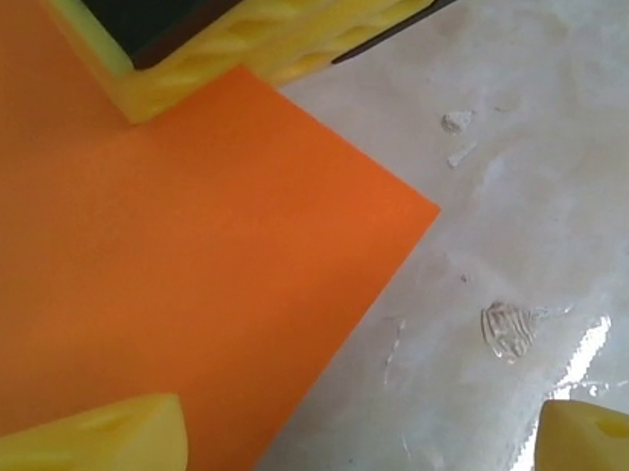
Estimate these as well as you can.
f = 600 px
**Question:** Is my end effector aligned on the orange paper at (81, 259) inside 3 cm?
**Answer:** No

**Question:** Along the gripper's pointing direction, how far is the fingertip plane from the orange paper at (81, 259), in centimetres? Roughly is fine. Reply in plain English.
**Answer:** Along the tool axis, the orange paper at (81, 259) sits beyond the tool tip by 4 cm.

